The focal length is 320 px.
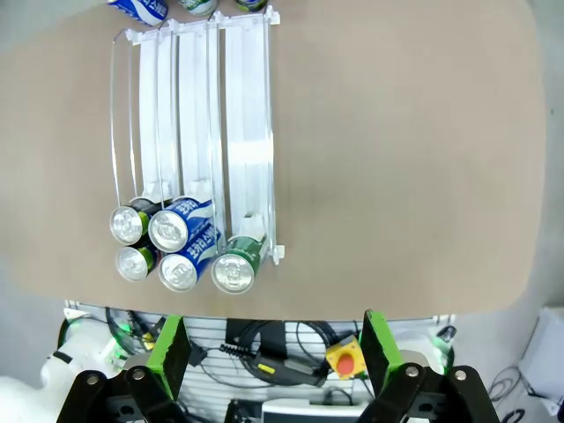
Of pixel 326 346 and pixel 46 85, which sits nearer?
pixel 46 85

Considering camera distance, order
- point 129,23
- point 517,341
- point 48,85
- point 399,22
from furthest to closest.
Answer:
point 517,341 > point 48,85 > point 129,23 > point 399,22

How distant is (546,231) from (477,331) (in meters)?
0.687

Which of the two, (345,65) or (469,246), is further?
(469,246)

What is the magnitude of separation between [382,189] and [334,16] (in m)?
0.276

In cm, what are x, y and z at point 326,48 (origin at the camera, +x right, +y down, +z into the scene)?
(6.4, -25.3, 42.3)

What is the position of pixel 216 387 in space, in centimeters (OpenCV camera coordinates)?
(-18.3, 45.8, 78.5)

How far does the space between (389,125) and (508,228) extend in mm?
283

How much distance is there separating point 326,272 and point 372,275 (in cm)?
7.6

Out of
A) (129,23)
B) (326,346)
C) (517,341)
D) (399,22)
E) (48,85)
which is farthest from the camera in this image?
(517,341)

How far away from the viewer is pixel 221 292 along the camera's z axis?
53.9 centimetres

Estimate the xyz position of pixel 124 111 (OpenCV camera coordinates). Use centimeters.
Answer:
(-26.5, -18.1, 47.1)

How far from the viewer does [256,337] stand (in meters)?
0.719

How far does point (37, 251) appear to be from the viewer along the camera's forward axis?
1.858 ft

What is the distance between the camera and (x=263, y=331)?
0.712m

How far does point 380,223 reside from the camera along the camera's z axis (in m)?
0.484

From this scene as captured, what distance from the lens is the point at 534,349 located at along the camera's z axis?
143.3cm

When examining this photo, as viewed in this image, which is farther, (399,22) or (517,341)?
(517,341)

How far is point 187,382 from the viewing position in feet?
2.605

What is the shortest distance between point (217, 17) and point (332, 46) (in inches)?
6.86

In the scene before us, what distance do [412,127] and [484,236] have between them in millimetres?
226

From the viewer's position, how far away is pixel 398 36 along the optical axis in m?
0.407

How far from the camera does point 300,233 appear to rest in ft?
1.638
